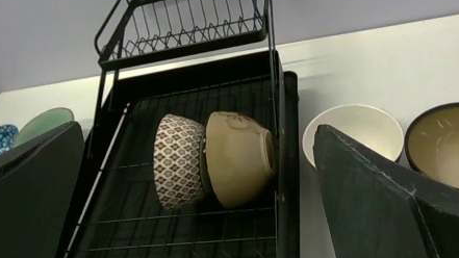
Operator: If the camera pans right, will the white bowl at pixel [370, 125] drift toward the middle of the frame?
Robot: yes
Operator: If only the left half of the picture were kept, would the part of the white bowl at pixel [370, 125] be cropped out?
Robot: yes
